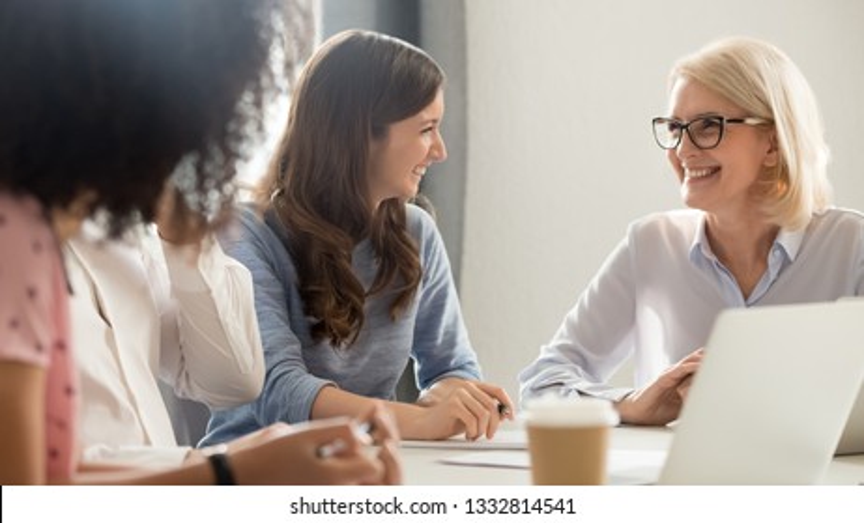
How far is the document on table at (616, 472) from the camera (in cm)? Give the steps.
Edges: (438, 461), (664, 461)
Actual size ≈ 26.9 cm
Size in pixels = 664 - 438 = 226 px
Focal length ≈ 3400 px
Depth = focal length · actual size / size in pixels = 3400 · 26.9 / 226 = 404.7 cm
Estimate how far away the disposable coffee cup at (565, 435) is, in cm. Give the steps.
Edges: (524, 421), (618, 421)
Actual size ≈ 9.5 cm
Size in pixels = 618 - 524 = 94 px
Depth = focal length · actual size / size in pixels = 3400 · 9.5 / 94 = 343.6 cm
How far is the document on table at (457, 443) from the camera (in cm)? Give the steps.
Edges: (401, 441), (527, 441)
Actual size ≈ 15.7 cm
Size in pixels = 527 - 401 = 126 px
Depth = focal length · actual size / size in pixels = 3400 · 15.7 / 126 = 423.7 cm
